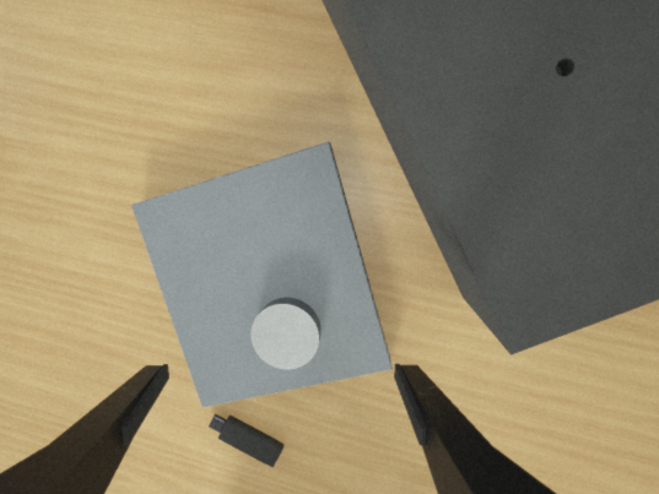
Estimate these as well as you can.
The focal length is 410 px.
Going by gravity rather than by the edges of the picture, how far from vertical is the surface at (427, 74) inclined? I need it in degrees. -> 90°
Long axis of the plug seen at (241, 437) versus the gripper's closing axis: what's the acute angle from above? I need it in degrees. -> 26°
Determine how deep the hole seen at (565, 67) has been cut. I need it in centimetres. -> 0.7 cm
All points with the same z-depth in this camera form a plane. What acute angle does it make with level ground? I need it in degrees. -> 11°
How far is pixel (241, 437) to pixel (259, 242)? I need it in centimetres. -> 10.2 cm
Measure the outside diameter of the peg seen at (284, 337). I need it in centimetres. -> 3.0 cm
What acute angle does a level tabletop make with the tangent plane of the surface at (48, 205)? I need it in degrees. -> 0°
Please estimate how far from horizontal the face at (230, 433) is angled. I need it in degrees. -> 1°
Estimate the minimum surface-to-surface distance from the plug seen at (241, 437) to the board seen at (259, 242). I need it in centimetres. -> 0.9 cm
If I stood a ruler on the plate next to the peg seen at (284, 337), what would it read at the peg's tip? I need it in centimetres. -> 1.0 cm
